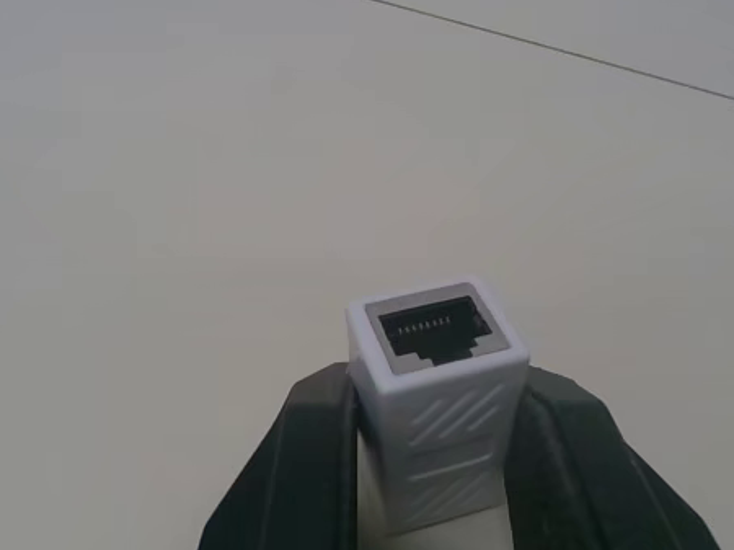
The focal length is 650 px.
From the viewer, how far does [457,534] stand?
9.5 centimetres

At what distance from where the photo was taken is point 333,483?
0.216 feet

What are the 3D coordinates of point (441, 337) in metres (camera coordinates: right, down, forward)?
(0.010, 0.008, 0.084)

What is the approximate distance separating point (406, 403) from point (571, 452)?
0.068 ft

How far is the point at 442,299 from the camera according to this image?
88 mm

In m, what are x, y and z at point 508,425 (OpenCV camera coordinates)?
(0.019, 0.020, 0.086)

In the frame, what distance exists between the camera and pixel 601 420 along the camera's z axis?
73 millimetres

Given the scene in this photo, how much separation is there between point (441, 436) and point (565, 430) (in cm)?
1.8

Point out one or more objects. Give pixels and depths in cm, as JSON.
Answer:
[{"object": "coupler", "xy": [439, 381], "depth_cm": 7.9}]

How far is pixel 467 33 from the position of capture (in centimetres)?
24.3

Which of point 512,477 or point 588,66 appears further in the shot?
point 588,66

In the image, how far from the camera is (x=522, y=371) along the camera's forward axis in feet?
0.265

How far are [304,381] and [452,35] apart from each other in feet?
0.622

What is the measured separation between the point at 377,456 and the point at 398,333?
0.057ft

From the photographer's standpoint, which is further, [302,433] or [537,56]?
[537,56]

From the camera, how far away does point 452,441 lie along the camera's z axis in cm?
8.5

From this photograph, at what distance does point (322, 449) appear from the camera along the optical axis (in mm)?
71

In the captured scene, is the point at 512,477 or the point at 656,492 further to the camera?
the point at 512,477
